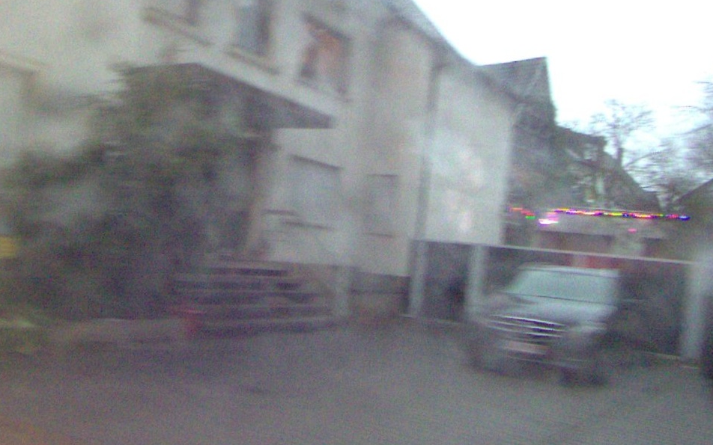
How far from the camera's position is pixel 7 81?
29.1ft

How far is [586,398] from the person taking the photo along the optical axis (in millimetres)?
8870

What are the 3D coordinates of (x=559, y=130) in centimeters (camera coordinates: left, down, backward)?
(-1024, -454, -3994)

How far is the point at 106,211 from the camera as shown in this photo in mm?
7898

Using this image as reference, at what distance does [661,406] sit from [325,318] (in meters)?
5.31

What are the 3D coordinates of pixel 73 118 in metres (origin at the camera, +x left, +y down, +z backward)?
(3.83, -1.36, -9.62)

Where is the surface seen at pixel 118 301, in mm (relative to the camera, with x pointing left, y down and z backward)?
(2668, 859, -8018)

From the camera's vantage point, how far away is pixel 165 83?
8.36 meters

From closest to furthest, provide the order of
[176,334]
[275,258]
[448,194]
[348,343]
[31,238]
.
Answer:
[31,238] < [176,334] < [348,343] < [275,258] < [448,194]

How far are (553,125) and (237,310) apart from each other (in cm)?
3216

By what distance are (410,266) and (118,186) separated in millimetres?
9134

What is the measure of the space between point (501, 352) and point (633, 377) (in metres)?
2.51

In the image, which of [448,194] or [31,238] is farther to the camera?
[448,194]

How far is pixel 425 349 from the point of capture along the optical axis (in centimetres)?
1147

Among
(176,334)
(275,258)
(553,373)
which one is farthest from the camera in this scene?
(275,258)

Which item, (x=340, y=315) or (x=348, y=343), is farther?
(x=340, y=315)

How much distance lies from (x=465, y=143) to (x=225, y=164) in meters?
10.5

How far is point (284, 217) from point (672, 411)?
7.66m

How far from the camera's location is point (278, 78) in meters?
13.8

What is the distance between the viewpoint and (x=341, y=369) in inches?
340

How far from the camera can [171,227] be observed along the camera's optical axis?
840cm

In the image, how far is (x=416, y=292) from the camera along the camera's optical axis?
1604 cm

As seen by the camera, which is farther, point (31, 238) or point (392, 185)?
point (392, 185)
